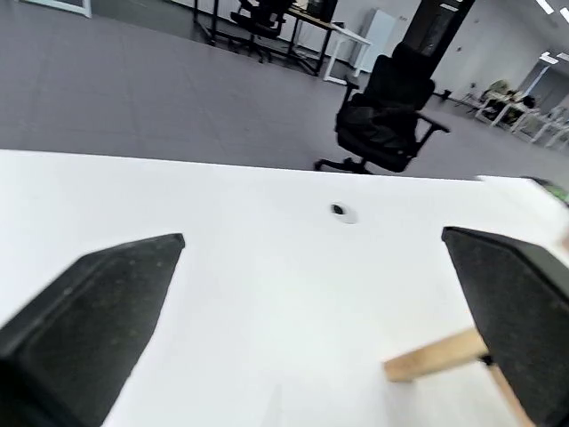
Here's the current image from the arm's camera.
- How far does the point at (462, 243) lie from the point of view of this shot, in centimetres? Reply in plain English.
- The point at (462, 243) has a depth from the camera of 8.9 cm.
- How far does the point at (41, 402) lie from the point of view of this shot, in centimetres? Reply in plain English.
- The point at (41, 402) has a depth from the camera of 4.8 cm.
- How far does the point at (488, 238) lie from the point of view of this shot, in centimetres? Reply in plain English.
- The point at (488, 238) has a depth from the camera of 7.8 cm.
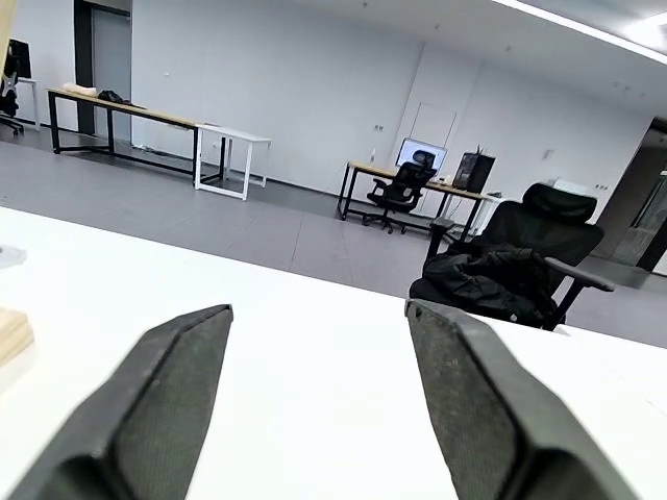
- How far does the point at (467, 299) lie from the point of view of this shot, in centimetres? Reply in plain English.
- The point at (467, 299) has a depth from the camera of 96.8 cm.
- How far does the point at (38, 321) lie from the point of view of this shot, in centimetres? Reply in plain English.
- The point at (38, 321) has a depth from the camera of 28.4 cm.
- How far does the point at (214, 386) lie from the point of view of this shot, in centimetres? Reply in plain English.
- The point at (214, 386) has a depth from the camera of 8.7 cm.
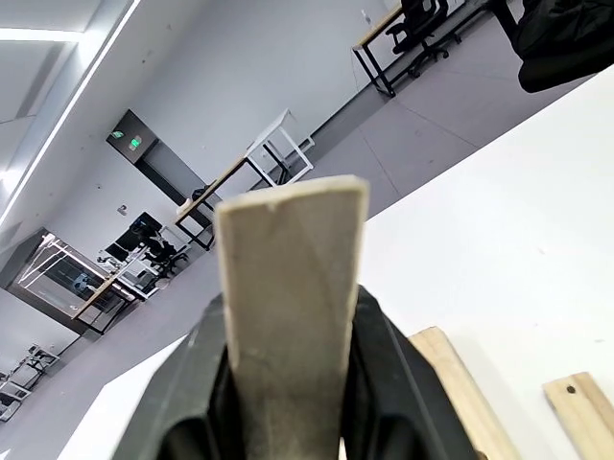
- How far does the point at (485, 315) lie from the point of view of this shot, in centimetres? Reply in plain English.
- The point at (485, 315) has a depth from the camera of 26.4 cm.
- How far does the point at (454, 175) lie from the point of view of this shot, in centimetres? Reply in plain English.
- The point at (454, 175) has a depth from the camera of 43.9 cm.
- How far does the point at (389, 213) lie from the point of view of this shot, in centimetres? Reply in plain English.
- The point at (389, 213) has a depth from the camera of 48.9 cm.
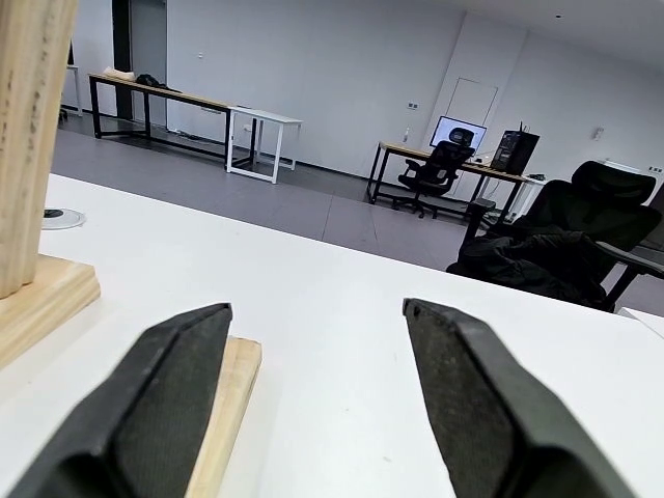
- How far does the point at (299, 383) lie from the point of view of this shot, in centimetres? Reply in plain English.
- The point at (299, 383) has a depth from the camera of 22.6 cm.
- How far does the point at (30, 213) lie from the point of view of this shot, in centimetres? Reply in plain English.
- The point at (30, 213) has a depth from the camera of 19.9 cm.
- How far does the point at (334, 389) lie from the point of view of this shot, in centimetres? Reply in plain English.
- The point at (334, 389) has a depth from the camera of 22.8 cm.
